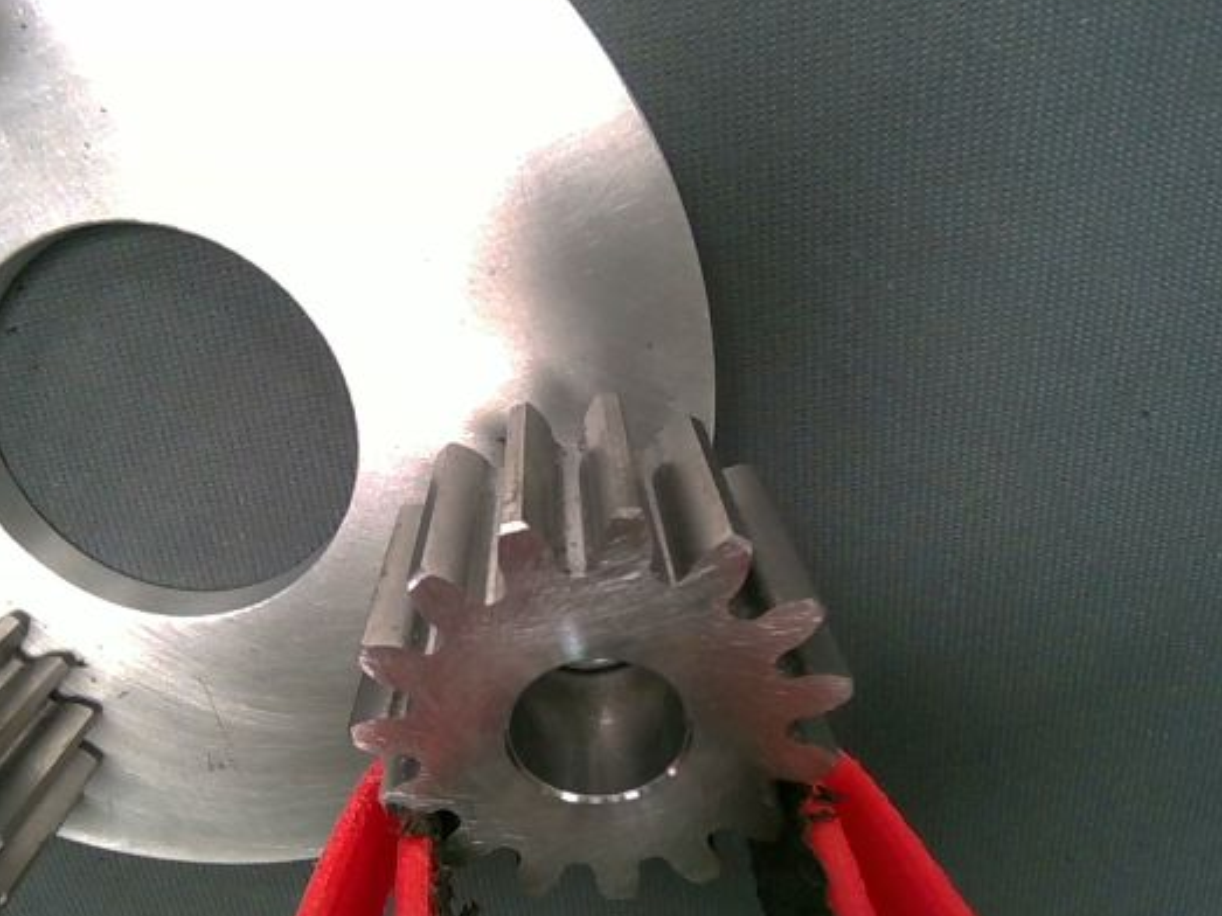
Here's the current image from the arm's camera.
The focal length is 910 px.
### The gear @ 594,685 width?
around 37 millimeters

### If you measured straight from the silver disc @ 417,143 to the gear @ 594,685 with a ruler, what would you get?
around 60 millimeters

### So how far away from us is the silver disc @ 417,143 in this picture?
around 96 millimeters

